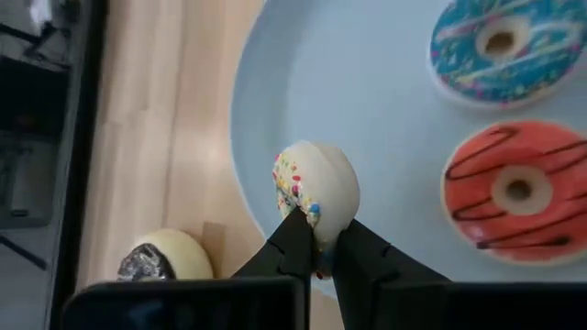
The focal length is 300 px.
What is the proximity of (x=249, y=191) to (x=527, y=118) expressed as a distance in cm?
12.7

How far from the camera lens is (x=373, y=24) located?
14.8 cm

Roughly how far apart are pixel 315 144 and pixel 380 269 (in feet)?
0.159

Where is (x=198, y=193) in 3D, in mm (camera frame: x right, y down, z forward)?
(-70, 19, 214)

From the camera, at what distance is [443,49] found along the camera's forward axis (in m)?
0.113

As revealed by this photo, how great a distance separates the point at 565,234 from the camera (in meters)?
0.090

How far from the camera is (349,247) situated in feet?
0.248

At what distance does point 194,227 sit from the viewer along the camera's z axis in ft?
0.699

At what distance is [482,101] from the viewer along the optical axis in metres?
0.107

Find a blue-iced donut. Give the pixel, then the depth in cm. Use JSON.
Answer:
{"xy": [500, 46], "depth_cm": 10.6}

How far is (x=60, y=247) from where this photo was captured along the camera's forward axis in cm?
29.9

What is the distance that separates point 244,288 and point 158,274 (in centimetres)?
18.0

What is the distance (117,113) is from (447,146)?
0.293 metres

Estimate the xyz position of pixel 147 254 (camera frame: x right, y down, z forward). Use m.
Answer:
(-0.098, 0.057, 0.194)

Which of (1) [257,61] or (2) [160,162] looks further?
(2) [160,162]

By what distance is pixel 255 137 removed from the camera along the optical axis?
6.85 inches

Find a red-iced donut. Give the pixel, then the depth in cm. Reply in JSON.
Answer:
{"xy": [518, 192], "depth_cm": 9.7}

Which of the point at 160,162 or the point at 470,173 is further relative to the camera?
the point at 160,162
